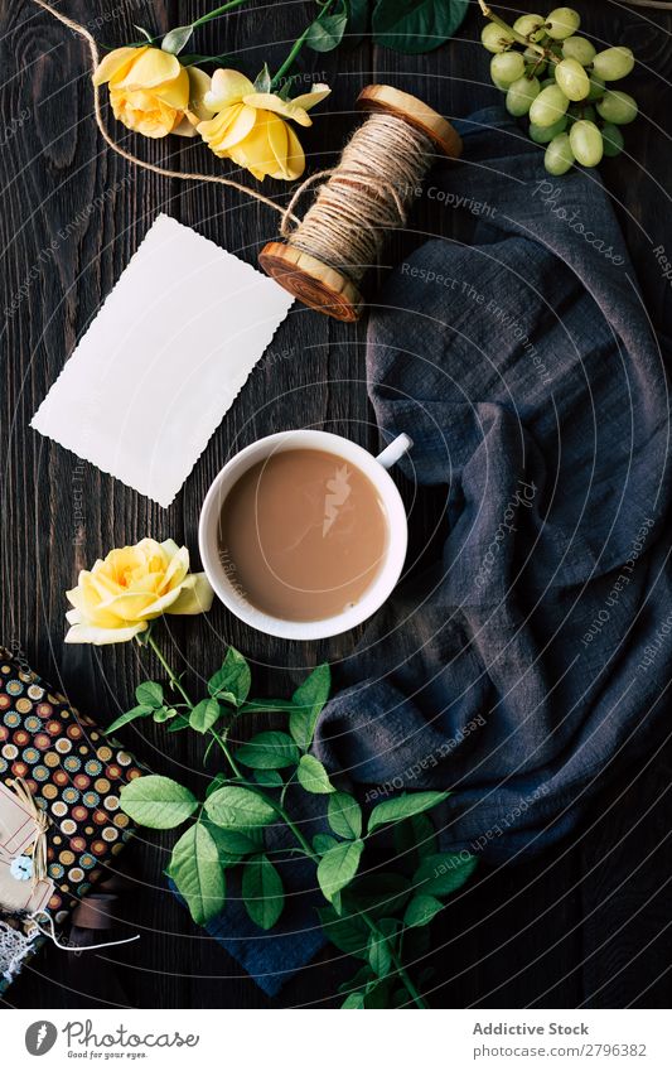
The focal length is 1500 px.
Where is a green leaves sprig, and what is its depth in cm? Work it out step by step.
Position in the image: (260, 809)
Edges: (136, 690), (421, 945)
Size in the image = sqrt((421 - 136)**2 + (945 - 690)**2) = 382 px
Actual size ~ 19.0 cm
Depth = focal length * actual size / size in the image = 1500 * 19.0 / 382 = 74.6 cm
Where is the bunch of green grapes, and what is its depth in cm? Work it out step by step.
Position in the image: (561, 86)
Edges: (482, 5), (614, 155)
Size in the image = sqrt((614 - 482)**2 + (155 - 5)**2) = 200 px
Actual size ~ 10.0 cm
Depth = focal length * actual size / size in the image = 1500 * 10.0 / 200 = 75.0 cm
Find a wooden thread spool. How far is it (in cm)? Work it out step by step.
Position in the image: (334, 275)
Edges: (299, 298), (420, 101)
Size in the image = sqrt((420 - 299)**2 + (298 - 101)**2) = 231 px
Actual size ~ 11.2 cm
Depth = focal length * actual size / size in the image = 1500 * 11.2 / 231 = 72.7 cm
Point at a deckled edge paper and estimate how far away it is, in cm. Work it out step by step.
Position in the image: (162, 360)
Edges: (98, 466), (230, 254)
Size in the image = sqrt((230 - 98)**2 + (466 - 254)**2) = 250 px
Actual size ~ 12.9 cm
Depth = focal length * actual size / size in the image = 1500 * 12.9 / 250 = 77.4 cm
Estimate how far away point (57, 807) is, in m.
0.75
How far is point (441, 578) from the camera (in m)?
0.76
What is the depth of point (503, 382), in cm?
76.2
